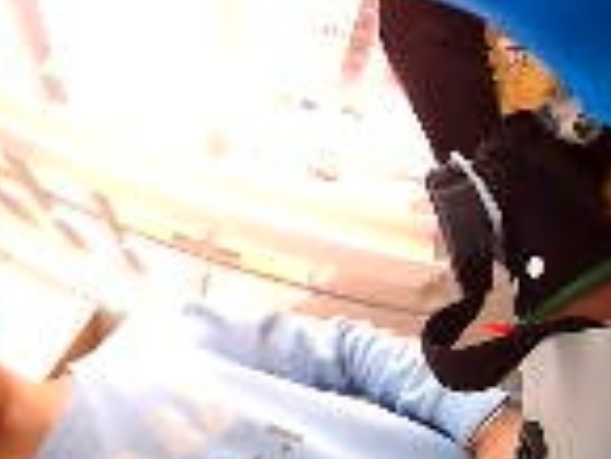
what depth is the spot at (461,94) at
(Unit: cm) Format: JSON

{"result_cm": 43.6}

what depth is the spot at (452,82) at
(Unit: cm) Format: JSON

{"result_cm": 43.4}

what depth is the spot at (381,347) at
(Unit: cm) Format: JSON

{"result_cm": 43.2}

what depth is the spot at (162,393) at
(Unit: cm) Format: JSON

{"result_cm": 33.5}

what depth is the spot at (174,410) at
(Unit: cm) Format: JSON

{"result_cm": 32.3}

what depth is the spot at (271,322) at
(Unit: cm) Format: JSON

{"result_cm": 46.9}

